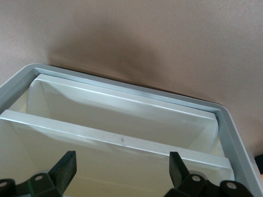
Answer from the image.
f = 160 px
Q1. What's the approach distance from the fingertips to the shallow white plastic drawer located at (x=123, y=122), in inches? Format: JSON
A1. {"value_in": 3.4}

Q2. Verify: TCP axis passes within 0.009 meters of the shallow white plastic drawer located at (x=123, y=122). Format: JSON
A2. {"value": false}

